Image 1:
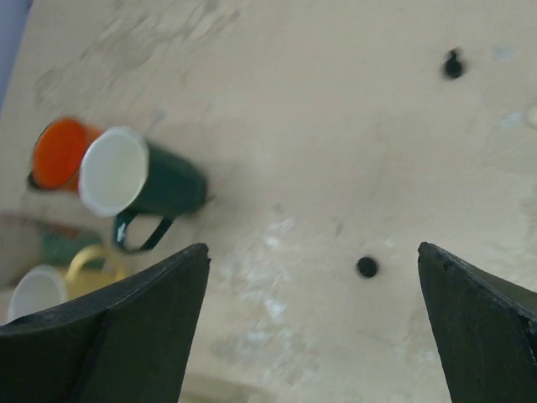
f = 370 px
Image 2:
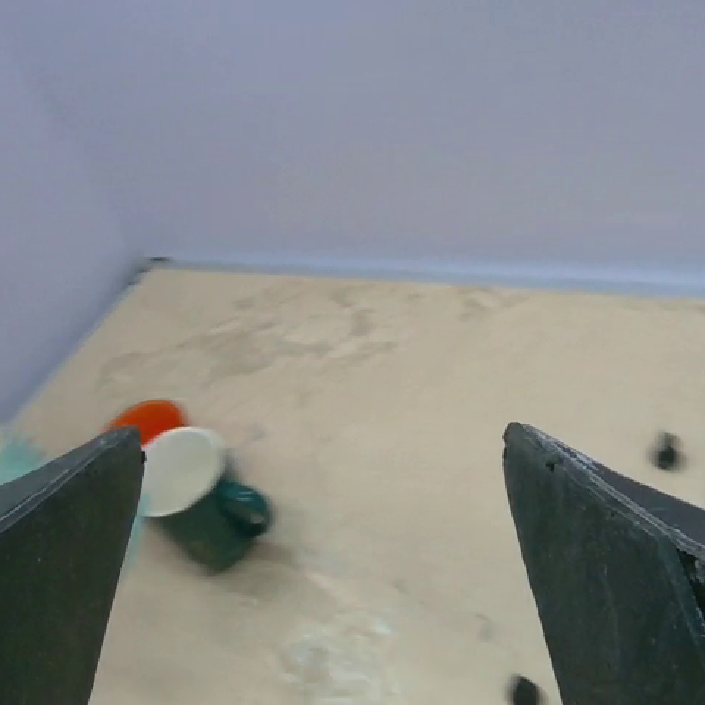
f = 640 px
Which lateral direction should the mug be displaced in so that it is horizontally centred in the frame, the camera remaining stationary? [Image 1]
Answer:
right
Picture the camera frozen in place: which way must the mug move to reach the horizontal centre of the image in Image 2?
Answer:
right
